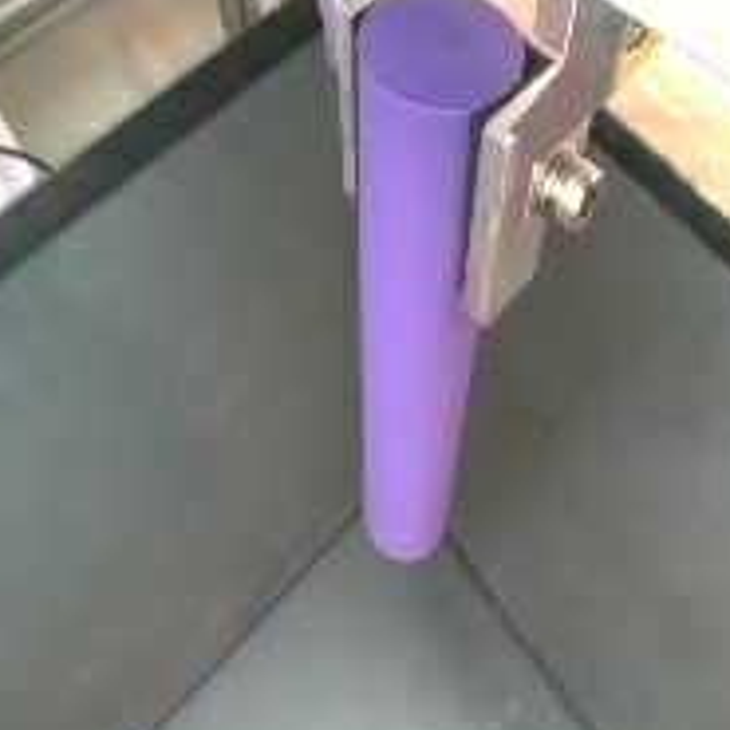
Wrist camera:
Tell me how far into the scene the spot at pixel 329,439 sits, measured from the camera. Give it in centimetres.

approximately 40.2 cm

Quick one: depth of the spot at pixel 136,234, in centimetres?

approximately 33.3 cm

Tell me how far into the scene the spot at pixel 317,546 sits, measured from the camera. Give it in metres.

approximately 0.409 m

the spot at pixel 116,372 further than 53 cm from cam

nope

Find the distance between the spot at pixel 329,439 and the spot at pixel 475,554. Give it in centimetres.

approximately 10.9 cm

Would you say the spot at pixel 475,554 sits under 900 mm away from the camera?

yep

